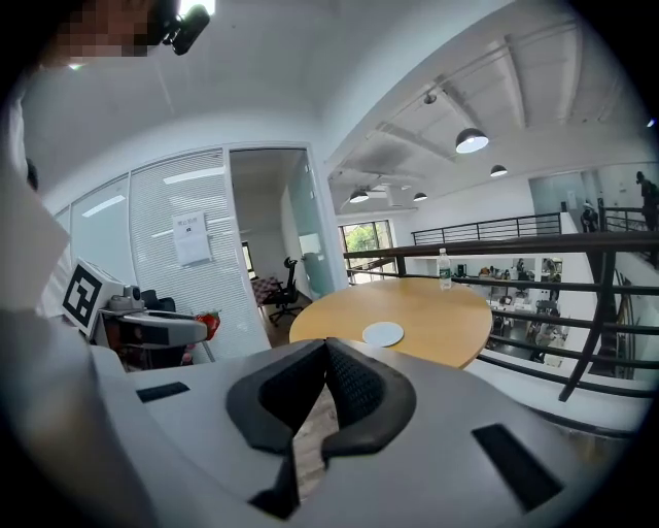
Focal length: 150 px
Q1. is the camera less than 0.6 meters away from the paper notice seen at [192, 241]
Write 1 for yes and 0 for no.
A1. 0

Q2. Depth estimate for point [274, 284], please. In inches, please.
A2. 114.9 inches from the camera.

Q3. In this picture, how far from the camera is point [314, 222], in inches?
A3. The camera is 73.7 inches from point [314, 222].

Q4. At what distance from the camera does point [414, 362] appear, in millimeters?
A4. 64 millimeters, roughly.

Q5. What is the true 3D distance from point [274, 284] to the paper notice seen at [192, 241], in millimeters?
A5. ~1914 millimeters

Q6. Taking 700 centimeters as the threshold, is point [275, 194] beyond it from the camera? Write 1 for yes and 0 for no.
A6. 0

